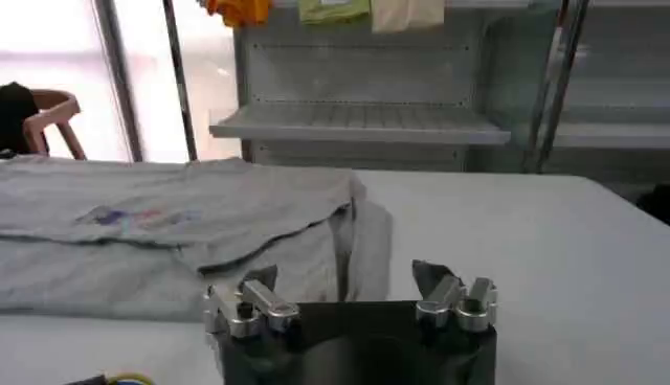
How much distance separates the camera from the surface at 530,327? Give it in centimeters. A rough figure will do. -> approx. 30 centimeters
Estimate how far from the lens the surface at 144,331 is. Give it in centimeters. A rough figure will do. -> approx. 26 centimeters
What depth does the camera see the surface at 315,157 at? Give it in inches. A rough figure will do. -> approx. 47 inches
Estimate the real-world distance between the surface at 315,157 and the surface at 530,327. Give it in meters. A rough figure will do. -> approx. 0.96 meters
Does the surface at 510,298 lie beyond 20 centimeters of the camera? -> yes
